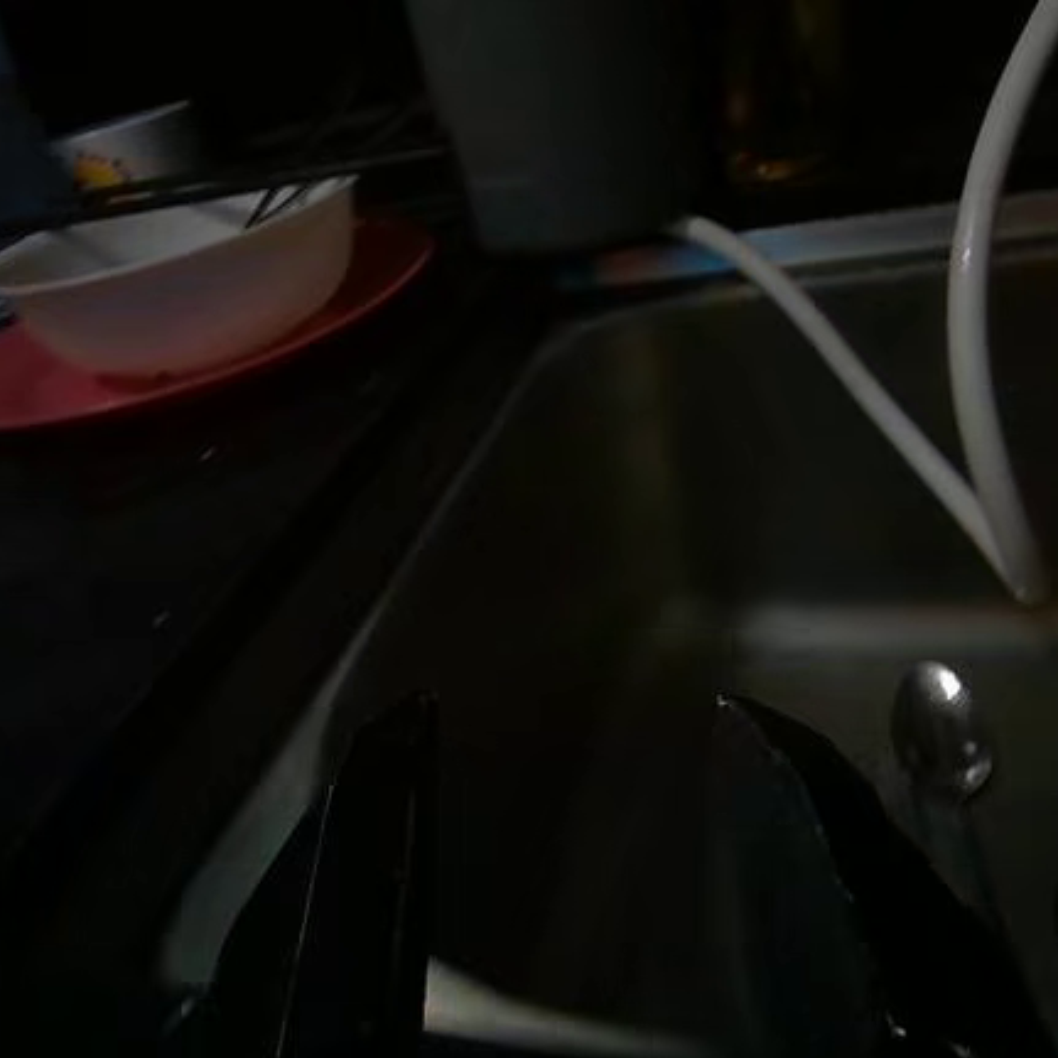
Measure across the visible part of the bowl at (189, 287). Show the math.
True span ≈ 12.5 cm
Opposite edges: (17, 318), (346, 260)
Apparent span = √((346 − 17)² + (318 − 260)²) = 334 px
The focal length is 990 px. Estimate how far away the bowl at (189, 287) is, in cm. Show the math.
Distance from the camera = focal length × true span ÷ apparent span = 990 × 12.5 ÷ 334 = 37.1 cm
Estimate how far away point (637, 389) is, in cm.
44.5
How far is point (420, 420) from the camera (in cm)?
34.7
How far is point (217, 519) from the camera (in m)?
0.287
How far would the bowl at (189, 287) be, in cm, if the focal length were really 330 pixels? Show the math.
Distance from the camera = focal length × true span ÷ apparent span = 330 × 12.5 ÷ 334 = 12.4 cm
